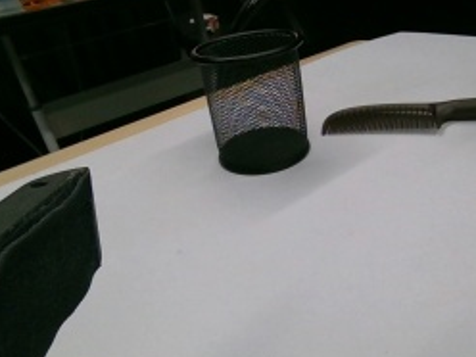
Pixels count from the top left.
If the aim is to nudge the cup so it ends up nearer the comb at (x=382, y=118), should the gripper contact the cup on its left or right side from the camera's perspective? left
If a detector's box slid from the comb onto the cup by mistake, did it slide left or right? left
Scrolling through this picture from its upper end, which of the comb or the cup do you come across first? the cup
